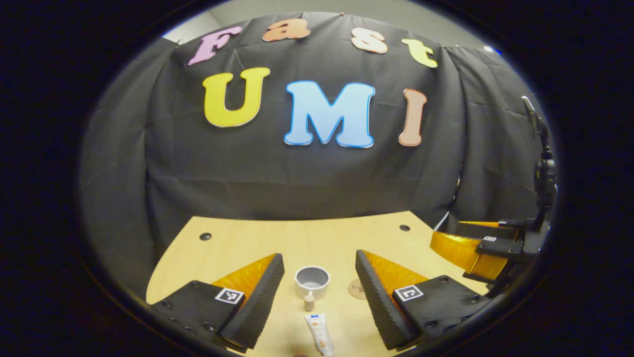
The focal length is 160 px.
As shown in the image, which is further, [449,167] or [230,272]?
[449,167]

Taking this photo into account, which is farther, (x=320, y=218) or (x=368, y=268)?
(x=320, y=218)

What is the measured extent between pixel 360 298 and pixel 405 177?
648mm

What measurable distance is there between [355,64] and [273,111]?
44.4 cm

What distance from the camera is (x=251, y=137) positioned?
2.040ft

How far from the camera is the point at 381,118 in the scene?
631 millimetres

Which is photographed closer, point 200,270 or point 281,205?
point 200,270

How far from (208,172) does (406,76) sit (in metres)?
1.115

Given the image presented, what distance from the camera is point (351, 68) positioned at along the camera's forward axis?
0.543 metres

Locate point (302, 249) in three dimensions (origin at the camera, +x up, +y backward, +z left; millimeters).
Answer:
(-300, -543, 55)

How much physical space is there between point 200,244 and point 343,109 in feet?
2.847

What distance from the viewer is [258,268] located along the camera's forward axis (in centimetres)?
10.6

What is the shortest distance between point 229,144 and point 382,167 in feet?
2.305

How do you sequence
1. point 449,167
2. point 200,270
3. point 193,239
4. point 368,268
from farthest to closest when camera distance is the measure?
point 449,167 → point 193,239 → point 200,270 → point 368,268

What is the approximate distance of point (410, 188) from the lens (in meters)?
0.748

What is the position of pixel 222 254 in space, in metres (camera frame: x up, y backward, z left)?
(-0.314, -0.458, 0.351)

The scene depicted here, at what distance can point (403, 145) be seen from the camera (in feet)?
2.228

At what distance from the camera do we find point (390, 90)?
586 mm

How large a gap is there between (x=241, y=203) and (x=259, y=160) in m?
0.253

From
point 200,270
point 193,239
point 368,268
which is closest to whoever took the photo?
point 368,268

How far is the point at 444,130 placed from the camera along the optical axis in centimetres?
66.2

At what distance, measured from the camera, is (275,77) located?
1.773 feet

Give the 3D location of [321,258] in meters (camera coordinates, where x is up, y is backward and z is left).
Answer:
(-0.319, -0.501, -0.013)
